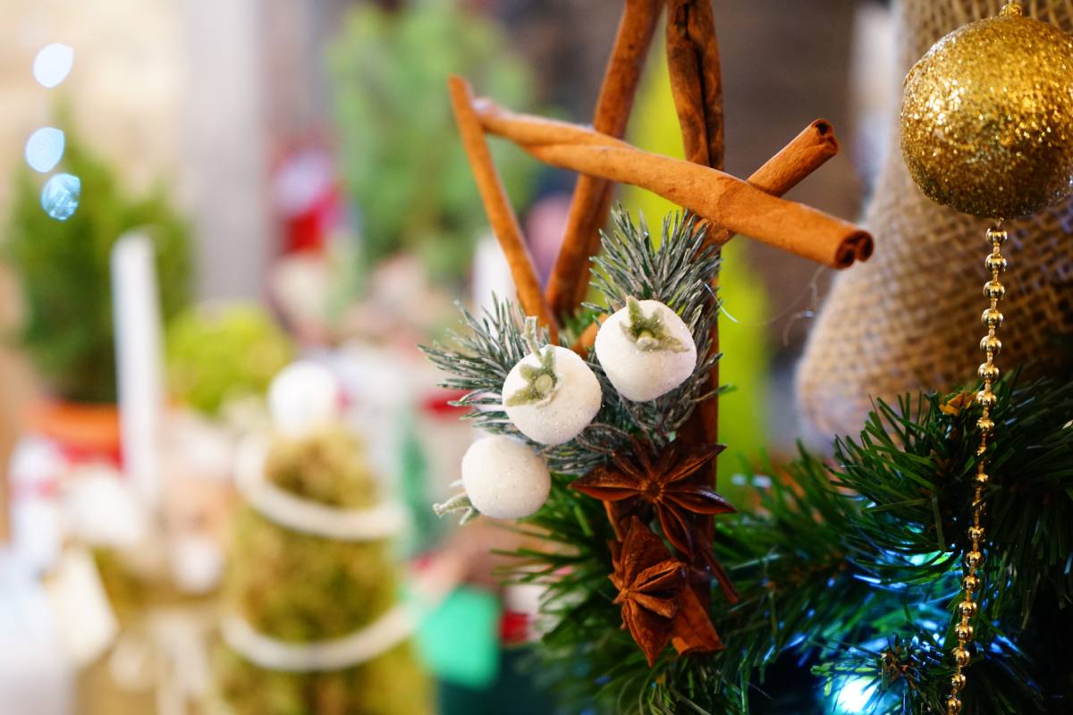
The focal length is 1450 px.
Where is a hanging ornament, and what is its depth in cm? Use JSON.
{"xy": [551, 392], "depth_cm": 27.1}
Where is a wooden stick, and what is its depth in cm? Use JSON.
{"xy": [687, 187], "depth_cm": 28.3}
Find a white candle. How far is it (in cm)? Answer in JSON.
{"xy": [138, 361], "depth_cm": 65.7}
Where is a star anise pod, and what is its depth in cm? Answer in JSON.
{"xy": [658, 487], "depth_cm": 29.1}
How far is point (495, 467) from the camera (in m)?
0.284
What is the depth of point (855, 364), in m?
0.358
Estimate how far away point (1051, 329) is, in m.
0.334
